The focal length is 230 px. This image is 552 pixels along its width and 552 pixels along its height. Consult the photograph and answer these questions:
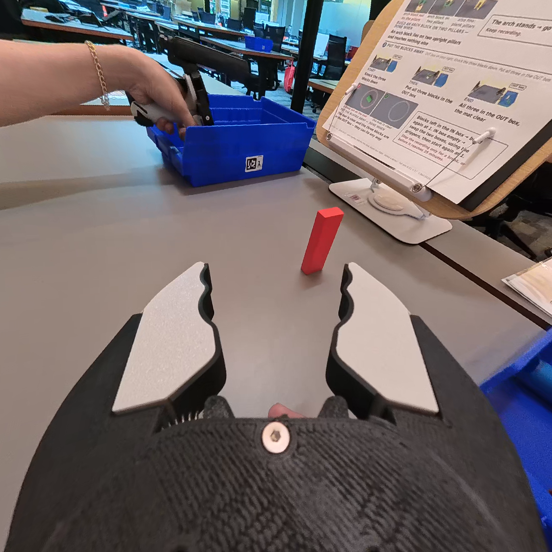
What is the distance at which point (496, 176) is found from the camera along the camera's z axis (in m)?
0.266

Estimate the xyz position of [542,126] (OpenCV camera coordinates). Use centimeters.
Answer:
(28.3, -15.9, 24.6)

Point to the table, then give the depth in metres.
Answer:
(119,239), 0.312 metres

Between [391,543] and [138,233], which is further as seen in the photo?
[138,233]

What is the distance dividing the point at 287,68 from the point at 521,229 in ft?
16.366

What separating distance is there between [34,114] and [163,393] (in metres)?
0.418

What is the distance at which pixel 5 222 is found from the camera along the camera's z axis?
302 mm

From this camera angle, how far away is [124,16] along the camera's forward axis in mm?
4477

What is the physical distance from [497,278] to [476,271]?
3.3 cm

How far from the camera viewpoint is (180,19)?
384.4 centimetres

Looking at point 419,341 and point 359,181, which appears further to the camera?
point 359,181

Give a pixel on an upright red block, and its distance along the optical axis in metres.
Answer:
(322,239), 0.275 metres

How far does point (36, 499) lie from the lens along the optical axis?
0.145ft

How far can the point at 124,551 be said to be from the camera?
36mm

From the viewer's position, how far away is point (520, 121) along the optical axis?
0.844ft

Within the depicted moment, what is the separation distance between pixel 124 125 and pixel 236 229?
50.7cm

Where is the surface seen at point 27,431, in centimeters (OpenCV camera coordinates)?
(-17.7, 11.1, 16.5)

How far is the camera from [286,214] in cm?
41.2

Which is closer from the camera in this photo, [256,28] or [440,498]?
[440,498]
